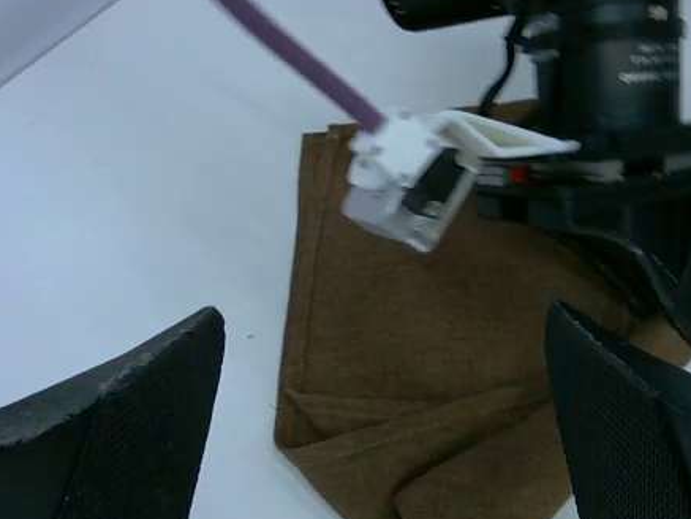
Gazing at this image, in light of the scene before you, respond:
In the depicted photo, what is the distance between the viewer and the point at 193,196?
0.420 meters

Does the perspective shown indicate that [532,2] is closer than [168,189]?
Yes

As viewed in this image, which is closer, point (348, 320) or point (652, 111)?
point (652, 111)

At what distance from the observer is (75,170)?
18.15 inches

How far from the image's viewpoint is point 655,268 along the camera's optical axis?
241mm

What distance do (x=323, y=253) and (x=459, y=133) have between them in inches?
6.97

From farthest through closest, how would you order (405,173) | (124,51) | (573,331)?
(124,51)
(405,173)
(573,331)

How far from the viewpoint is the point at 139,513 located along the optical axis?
104 mm

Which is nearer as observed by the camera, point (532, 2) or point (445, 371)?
point (532, 2)

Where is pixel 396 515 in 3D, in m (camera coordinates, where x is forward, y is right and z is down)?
(0.281, 0.023, 0.115)

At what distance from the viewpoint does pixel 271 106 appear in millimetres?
445

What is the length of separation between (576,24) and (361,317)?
18.5cm

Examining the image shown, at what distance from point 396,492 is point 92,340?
0.206 metres

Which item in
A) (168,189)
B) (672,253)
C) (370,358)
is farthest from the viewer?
(168,189)

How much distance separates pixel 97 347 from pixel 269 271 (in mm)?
111

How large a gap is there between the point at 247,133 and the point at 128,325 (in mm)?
153

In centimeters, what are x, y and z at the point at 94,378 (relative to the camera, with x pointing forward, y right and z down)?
(10.4, -4.1, 1.9)

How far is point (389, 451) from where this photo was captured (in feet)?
0.972

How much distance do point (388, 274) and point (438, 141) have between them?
0.544 feet

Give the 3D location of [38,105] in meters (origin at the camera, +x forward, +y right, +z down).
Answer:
(0.513, -0.248, -0.125)

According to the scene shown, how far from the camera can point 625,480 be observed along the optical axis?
0.320 ft

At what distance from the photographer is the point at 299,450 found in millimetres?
298

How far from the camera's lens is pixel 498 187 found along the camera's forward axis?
0.245 metres
